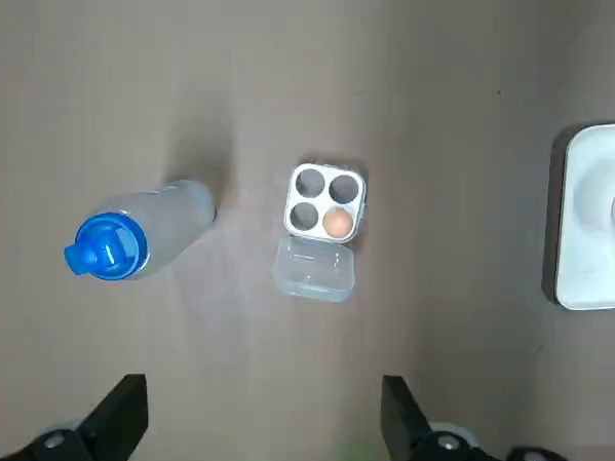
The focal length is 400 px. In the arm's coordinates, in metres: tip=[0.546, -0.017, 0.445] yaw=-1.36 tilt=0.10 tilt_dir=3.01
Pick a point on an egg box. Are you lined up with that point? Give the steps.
Egg box: pixel (311, 189)
Going straight down, the gripper lands at: (297, 222)
Error right in the picture ~ 0.020 m
Error up in the picture ~ 0.047 m
Picture right, in the arm's axes = (cos(yaw), sin(yaw)) = (cos(-1.36), sin(-1.36)) = (0.209, -0.978)
Picture up, in the arm's axes = (-sin(yaw), cos(yaw)) = (0.978, 0.209)
Move = error right * picture right + error up * picture up = 0.020 * (0.209, -0.978) + 0.047 * (0.978, 0.209) = (0.050, -0.010) m
Goal = tip + move = (0.546, -0.017) + (0.050, -0.010) = (0.596, -0.027) m
Length of the move = sqrt(0.050**2 + (-0.010)**2) = 0.051 m
Lined up (within 0.02 m)? 0.051 >= 0.02, so no
